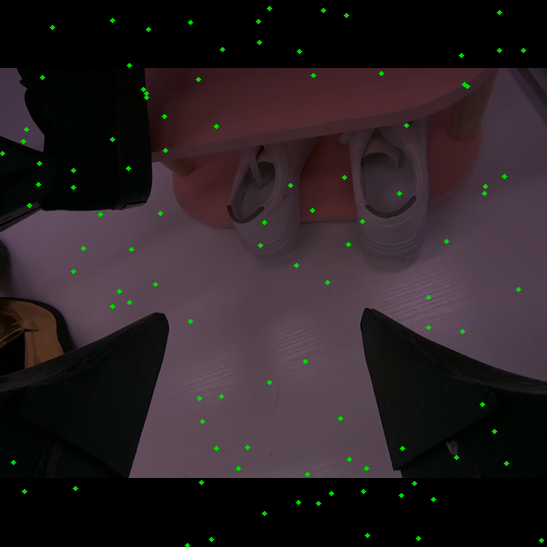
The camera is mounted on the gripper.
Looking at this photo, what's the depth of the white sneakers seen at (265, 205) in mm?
337 mm.
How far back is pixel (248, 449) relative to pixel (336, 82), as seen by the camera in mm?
154 mm.
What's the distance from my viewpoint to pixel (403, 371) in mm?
101 mm.
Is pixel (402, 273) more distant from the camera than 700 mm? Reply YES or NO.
NO.
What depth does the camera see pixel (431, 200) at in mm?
360 mm.
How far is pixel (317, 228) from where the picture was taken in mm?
424 mm.
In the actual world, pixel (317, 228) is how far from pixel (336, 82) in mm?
202 mm.
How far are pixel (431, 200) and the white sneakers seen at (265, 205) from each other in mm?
179 mm.
